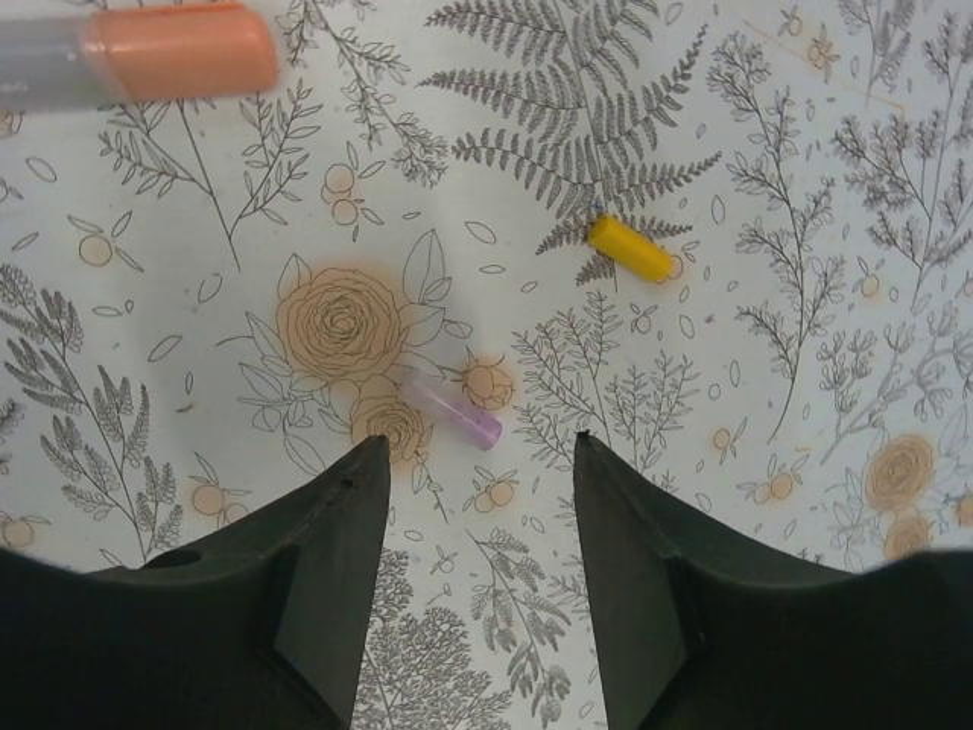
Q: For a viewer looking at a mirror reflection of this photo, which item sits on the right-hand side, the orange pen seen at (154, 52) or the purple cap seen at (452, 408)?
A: The orange pen
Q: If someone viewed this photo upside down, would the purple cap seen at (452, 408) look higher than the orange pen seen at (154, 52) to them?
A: Yes
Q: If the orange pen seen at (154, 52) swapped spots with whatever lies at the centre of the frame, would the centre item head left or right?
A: Left
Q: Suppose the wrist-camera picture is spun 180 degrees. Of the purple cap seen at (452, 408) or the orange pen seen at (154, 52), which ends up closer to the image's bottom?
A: The orange pen
